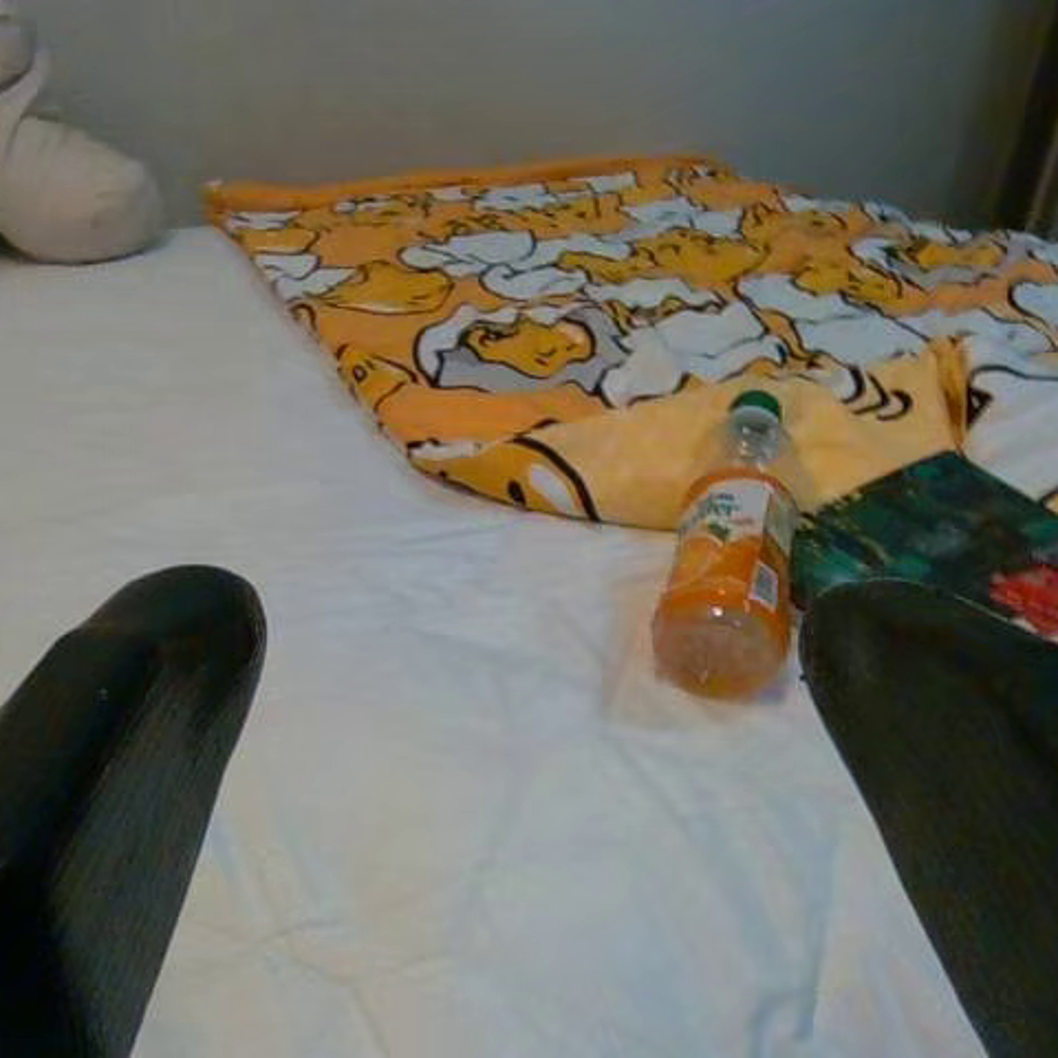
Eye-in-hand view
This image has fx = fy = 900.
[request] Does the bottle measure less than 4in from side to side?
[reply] Yes
